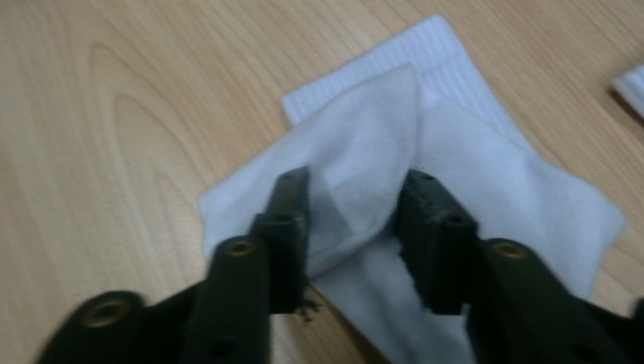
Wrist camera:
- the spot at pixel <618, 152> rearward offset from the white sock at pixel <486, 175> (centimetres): 2.4
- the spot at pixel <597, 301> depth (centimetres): 9.9
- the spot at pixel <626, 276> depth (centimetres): 11.0
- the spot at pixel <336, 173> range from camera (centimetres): 9.6
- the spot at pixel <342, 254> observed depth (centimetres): 8.9
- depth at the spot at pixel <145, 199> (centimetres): 12.0
